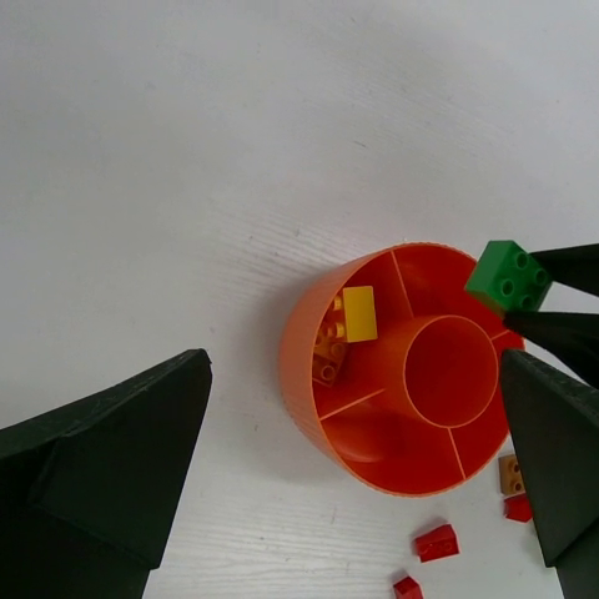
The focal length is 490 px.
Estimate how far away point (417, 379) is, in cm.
32.8
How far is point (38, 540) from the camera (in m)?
0.075
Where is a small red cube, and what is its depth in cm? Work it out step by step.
Location: (439, 543)
Edge pixels: (415, 548), (455, 538)
Apparent span = sqrt((455 - 415)^2 + (548 - 538)^2) = 41 px
Actual span: about 3.3 cm
Depth = focal length * actual span / apparent span = 490 * 3.3 / 41 = 39.4 cm
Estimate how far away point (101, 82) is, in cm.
30.2
